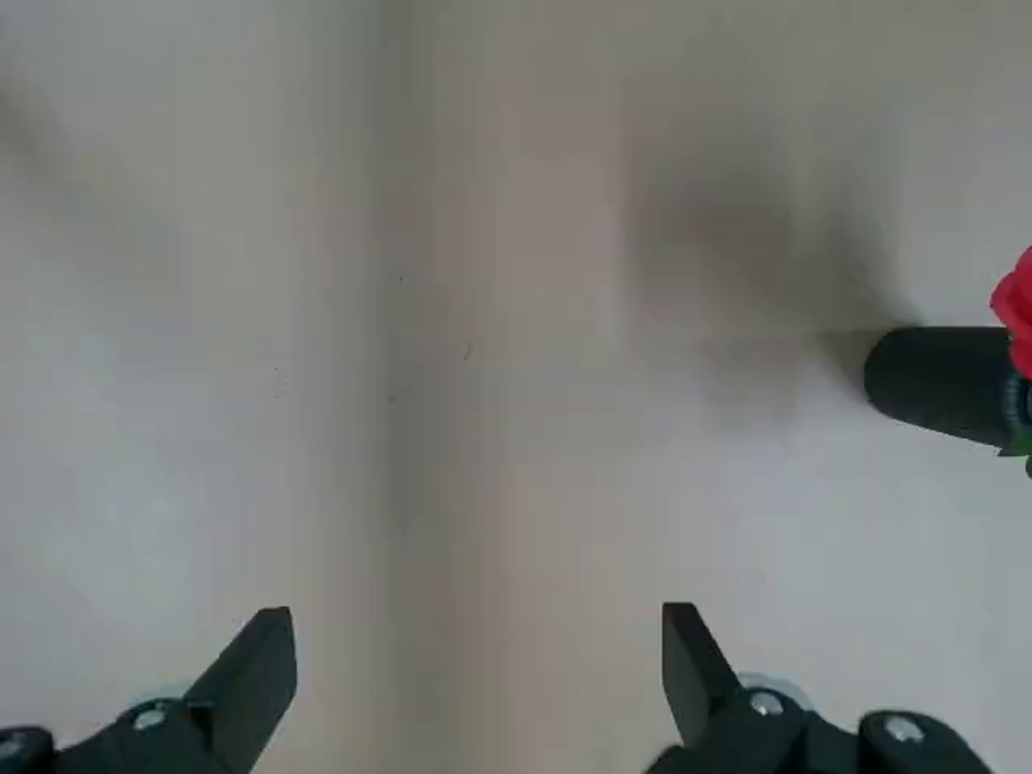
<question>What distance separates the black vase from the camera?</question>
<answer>Roughly 488 mm.</answer>
